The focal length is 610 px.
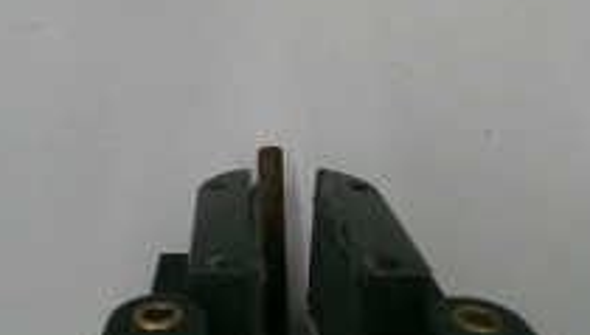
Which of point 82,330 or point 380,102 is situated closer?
point 82,330

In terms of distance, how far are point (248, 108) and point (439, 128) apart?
41mm

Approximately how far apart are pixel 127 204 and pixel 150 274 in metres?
0.016

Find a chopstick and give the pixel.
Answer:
(268, 260)

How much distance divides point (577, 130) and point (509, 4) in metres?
0.035

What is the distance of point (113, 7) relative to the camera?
5.58 inches

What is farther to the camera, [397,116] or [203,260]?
[397,116]

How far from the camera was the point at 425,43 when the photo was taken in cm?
14.5

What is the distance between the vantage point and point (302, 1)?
0.483 ft

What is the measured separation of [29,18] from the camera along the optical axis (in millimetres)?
138

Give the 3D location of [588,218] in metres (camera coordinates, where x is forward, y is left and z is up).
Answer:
(0.129, -0.058, -0.010)

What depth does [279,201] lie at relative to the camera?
0.104m

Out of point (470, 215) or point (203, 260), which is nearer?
point (203, 260)

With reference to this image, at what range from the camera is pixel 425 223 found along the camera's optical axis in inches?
4.92

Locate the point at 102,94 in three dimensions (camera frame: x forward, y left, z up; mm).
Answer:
(131, 43, 16)

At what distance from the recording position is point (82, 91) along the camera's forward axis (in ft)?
0.429

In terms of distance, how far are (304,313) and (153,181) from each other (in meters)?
0.045

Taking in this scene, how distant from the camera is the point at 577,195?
13.1cm
